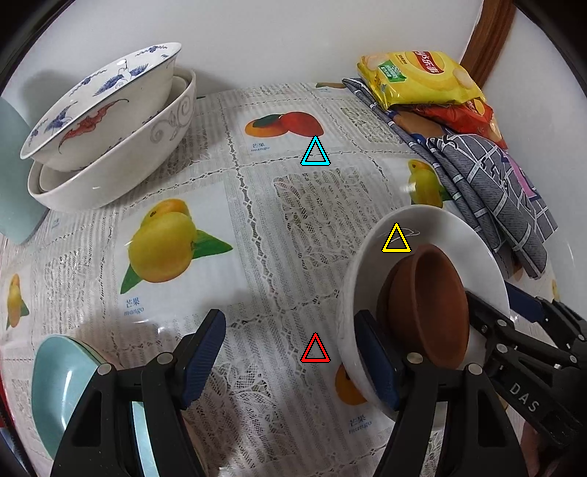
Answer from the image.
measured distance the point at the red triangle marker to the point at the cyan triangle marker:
17 cm
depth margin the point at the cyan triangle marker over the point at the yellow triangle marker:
8 cm
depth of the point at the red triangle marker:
13 cm
